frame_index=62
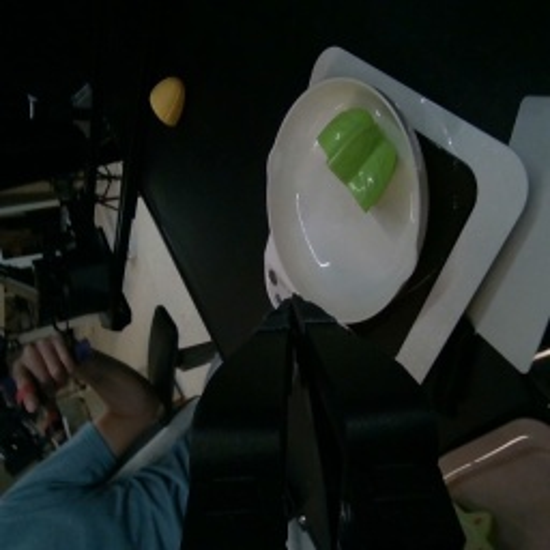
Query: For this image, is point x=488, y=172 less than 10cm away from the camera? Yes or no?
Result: no
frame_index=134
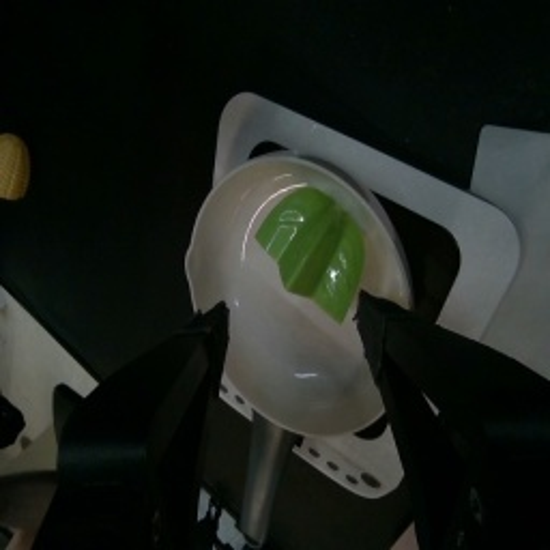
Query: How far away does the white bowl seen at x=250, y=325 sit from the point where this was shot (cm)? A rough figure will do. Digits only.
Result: 21
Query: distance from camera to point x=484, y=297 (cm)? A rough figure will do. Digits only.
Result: 16
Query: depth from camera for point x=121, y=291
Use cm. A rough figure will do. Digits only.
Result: 33
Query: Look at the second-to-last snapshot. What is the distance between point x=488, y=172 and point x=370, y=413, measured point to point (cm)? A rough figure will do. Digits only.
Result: 16
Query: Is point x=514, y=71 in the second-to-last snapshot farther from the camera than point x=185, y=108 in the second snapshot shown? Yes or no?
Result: no
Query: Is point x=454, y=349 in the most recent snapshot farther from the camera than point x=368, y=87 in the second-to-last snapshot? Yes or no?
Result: no
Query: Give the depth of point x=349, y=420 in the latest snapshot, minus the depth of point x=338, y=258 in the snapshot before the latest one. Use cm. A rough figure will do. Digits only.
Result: -7
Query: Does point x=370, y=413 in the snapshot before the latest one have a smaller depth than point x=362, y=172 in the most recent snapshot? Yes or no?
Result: yes
